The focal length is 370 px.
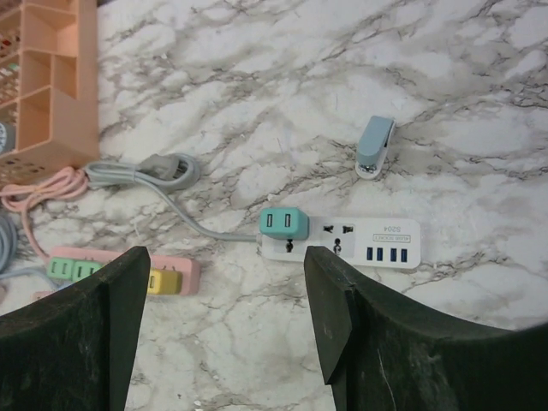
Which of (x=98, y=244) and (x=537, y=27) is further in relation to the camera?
(x=98, y=244)

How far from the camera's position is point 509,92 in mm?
393

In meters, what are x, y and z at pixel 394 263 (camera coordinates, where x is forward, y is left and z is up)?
(0.364, -0.114, -0.055)

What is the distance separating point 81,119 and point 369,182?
40.9cm

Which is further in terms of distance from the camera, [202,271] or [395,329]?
[202,271]

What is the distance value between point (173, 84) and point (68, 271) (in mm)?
290

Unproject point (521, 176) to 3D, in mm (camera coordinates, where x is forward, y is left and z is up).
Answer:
(374, -237, 28)

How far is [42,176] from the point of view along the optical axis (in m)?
0.558

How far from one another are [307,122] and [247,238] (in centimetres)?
15.8

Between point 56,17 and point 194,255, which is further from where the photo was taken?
point 56,17

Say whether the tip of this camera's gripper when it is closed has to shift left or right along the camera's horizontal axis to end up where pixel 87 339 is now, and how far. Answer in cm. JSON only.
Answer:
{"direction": "left", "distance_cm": 2.6}

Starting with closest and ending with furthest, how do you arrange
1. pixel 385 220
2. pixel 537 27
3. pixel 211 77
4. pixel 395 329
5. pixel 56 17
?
pixel 395 329 → pixel 385 220 → pixel 537 27 → pixel 211 77 → pixel 56 17

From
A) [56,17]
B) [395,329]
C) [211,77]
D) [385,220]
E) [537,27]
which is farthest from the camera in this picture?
[56,17]

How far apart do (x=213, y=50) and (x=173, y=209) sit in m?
0.232

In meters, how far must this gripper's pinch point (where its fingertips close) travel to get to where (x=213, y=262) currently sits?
0.311

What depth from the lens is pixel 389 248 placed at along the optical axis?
367 millimetres

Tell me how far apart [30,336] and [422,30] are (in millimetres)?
481

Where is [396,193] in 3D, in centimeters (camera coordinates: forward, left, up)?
(40.5, -12.9, 1.2)

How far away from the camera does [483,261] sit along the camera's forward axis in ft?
1.210

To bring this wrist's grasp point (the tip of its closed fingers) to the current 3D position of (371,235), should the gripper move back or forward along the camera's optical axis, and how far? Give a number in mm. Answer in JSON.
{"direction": "forward", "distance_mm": 226}

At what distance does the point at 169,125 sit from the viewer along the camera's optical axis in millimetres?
512

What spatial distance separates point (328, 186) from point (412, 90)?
5.50 inches

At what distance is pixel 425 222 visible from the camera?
15.39 inches

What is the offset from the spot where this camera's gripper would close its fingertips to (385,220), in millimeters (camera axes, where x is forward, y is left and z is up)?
(225, -127, 5)

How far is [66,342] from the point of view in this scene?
0.073 m

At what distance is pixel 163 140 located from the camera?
1.673ft

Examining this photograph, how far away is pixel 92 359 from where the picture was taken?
87 mm
